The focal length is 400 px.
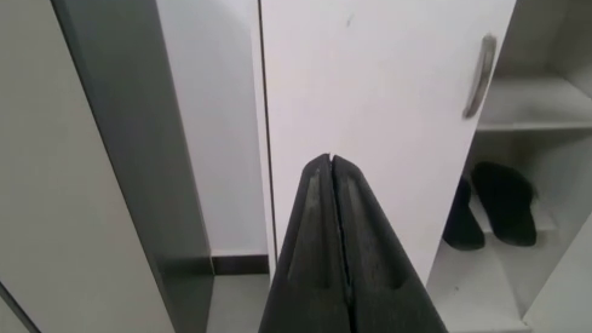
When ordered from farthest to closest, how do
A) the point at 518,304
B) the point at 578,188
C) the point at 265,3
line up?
the point at 518,304 → the point at 578,188 → the point at 265,3

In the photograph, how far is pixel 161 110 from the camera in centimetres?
61.7

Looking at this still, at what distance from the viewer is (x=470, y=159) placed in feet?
2.508

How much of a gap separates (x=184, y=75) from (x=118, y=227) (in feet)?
0.931

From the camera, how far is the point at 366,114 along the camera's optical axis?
0.431 metres

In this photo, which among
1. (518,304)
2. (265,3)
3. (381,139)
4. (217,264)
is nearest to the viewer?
(265,3)

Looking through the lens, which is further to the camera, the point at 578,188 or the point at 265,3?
the point at 578,188

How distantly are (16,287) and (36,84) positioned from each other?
365 millimetres

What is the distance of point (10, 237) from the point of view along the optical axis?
52.5 cm

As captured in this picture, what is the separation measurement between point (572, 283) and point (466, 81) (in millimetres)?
411

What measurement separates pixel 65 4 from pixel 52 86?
0.277 ft

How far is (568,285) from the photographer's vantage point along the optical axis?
0.610 m

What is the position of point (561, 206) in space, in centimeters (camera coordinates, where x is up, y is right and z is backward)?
(-6.3, 41.7, -62.8)

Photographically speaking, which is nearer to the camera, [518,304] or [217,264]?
[518,304]

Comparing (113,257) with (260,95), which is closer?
(260,95)

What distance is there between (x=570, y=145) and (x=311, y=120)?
437mm

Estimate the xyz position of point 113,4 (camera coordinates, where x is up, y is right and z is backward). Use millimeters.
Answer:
(179, -203, -453)

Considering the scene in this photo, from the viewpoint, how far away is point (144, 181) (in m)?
0.541

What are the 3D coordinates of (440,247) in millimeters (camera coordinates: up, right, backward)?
(-171, 301, -837)

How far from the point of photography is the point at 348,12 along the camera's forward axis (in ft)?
1.201

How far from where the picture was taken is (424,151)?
466mm

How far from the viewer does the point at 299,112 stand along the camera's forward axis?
1.390 ft

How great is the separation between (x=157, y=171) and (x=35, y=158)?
16.8 centimetres
